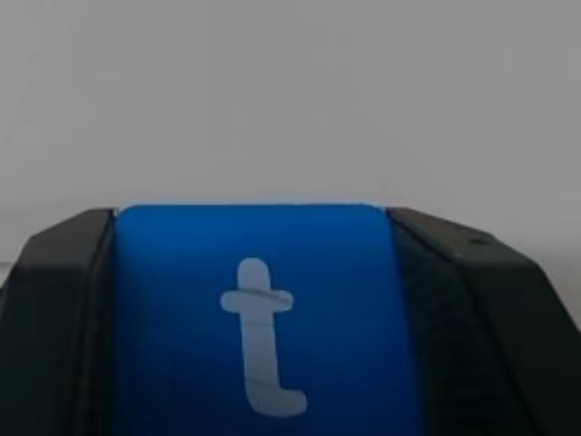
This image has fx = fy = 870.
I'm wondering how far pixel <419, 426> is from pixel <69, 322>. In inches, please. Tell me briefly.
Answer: A string stretched from pixel <69, 322> to pixel <419, 426> would measure 1.5 inches.
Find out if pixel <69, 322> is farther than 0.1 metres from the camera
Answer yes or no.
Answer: No.
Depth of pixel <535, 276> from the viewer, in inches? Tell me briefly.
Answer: The depth of pixel <535, 276> is 3.1 inches.
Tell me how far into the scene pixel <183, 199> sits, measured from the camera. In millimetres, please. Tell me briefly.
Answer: In camera coordinates, pixel <183, 199> has a depth of 111 millimetres.
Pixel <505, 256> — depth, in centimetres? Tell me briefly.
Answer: In this image, the depth of pixel <505, 256> is roughly 8.3 centimetres.
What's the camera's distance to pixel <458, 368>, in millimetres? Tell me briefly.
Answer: Along the camera's viewing axis, pixel <458, 368> is 79 millimetres out.
